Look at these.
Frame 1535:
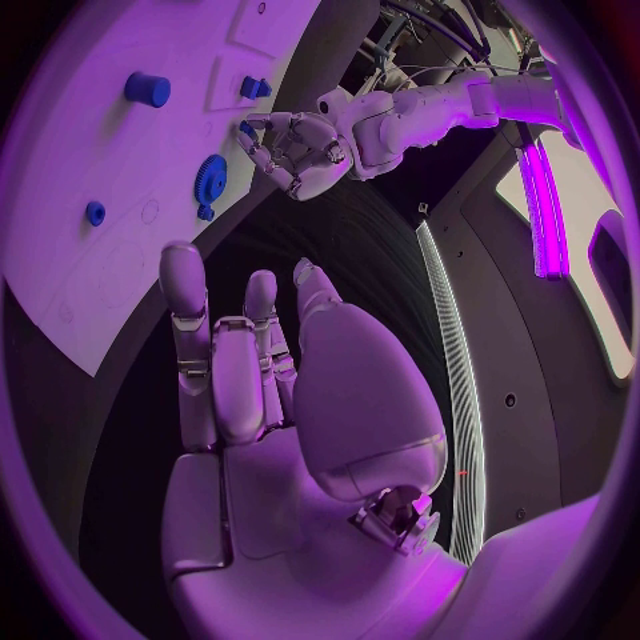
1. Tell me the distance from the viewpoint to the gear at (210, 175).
18 centimetres.
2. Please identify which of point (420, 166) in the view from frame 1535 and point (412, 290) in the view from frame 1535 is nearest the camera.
Point (412, 290) in the view from frame 1535.
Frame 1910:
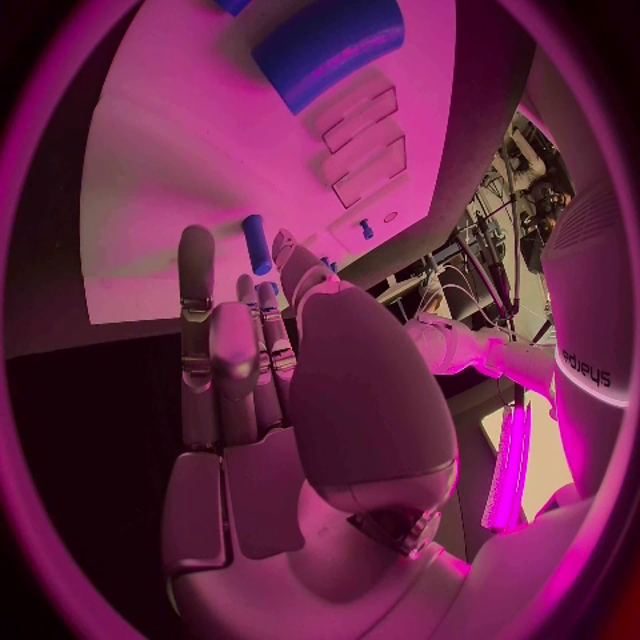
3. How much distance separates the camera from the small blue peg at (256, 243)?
13 centimetres.
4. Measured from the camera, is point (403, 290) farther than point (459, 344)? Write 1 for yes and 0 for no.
1
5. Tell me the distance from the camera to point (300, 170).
12 centimetres.
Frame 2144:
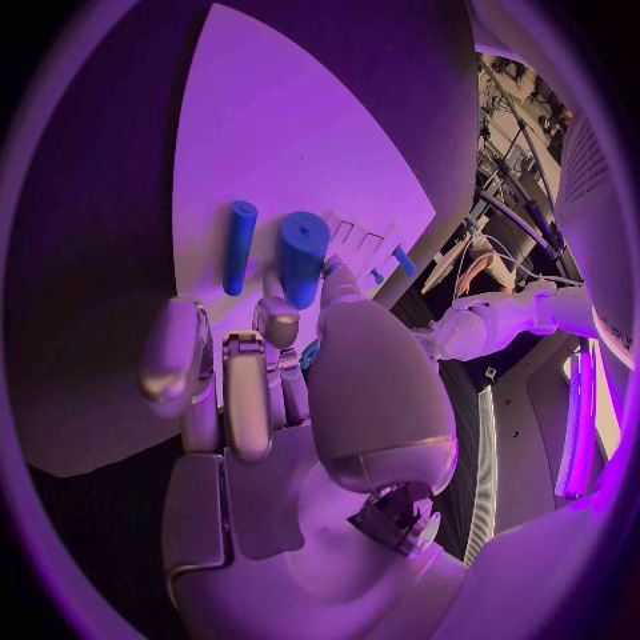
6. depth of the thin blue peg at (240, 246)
9 centimetres.
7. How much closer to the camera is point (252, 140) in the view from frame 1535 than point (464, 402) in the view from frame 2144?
138 centimetres.
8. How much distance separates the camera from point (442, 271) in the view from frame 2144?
139 centimetres.
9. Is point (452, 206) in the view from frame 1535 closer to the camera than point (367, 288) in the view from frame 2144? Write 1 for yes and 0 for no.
0
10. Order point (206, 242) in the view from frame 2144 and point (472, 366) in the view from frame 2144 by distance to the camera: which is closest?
Point (206, 242) in the view from frame 2144.
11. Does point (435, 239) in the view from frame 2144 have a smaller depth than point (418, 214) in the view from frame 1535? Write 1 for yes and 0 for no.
1
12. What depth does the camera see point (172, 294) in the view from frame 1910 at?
17 centimetres.
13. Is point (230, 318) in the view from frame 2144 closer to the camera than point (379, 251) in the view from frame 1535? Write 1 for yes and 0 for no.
1
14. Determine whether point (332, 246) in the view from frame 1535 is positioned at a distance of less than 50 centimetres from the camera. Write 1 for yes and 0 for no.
0
